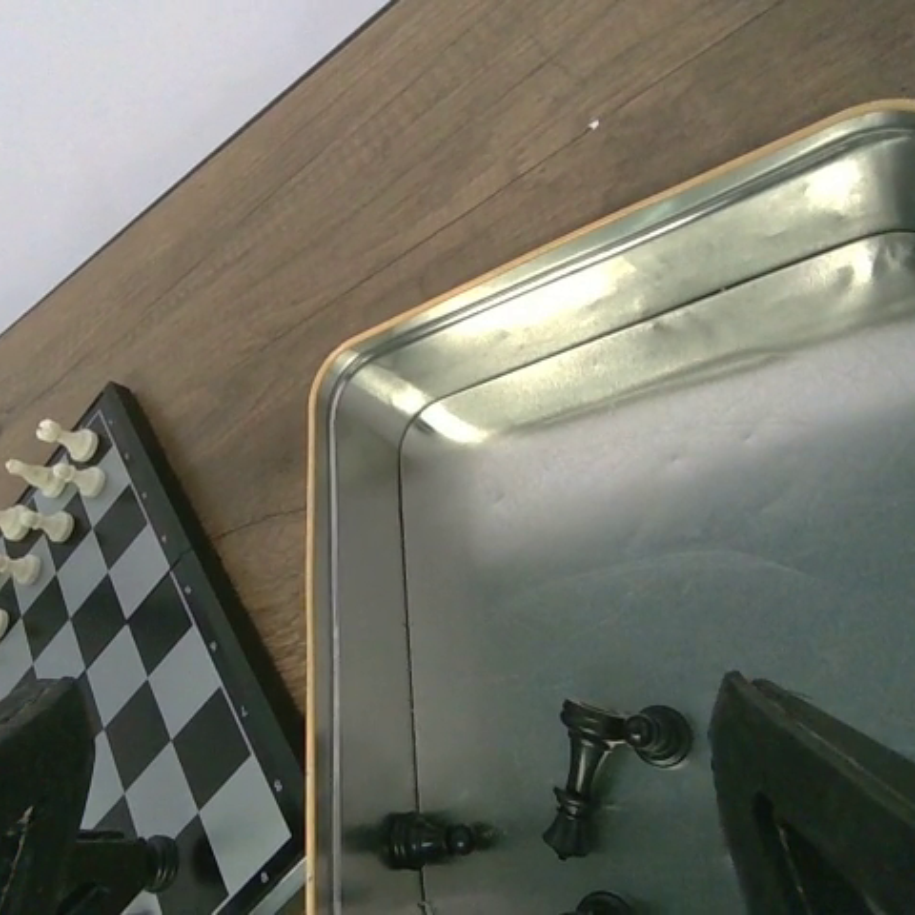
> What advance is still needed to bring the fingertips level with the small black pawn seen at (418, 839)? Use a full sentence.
Along where the gripper points, the separation between its tips and the small black pawn seen at (418, 839) is 7.5 centimeters.
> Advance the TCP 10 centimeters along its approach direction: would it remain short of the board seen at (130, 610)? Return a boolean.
True
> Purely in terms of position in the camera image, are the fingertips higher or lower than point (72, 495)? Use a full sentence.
The fingertips are lower in the camera image.
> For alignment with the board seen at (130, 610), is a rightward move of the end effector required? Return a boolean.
False
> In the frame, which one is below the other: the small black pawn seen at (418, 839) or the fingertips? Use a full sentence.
The small black pawn seen at (418, 839) appears below the fingertips in the frame.
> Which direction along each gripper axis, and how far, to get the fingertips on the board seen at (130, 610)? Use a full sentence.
In the gripper's own frame, the offset from the fingertips to the board seen at (130, 610) is 11.9 centimeters left, 13.1 centimeters down and 19.8 centimeters forward.
